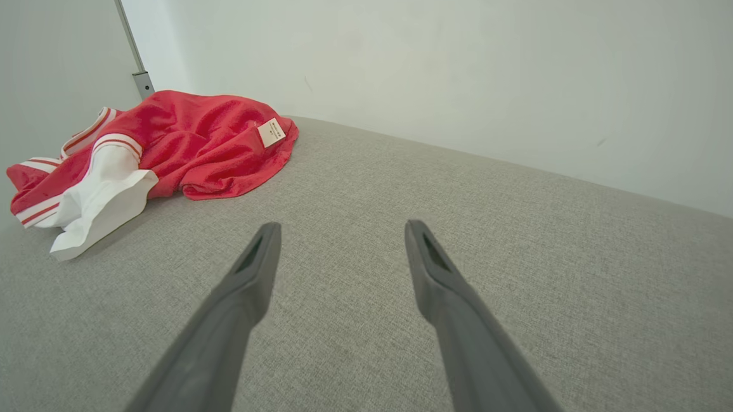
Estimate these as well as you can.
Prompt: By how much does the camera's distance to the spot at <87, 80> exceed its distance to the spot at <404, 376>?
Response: 64.9cm.

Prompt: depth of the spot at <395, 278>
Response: 21.1cm.

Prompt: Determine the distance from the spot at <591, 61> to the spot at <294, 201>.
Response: 43.3cm.

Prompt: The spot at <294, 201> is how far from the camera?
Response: 29.7cm.

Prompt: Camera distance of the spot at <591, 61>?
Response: 42.5cm.

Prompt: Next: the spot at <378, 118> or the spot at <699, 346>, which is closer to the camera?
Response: The spot at <699, 346>.

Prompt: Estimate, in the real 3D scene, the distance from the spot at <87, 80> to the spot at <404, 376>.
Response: 110.5cm.

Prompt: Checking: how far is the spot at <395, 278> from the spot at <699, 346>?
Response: 17.0cm.

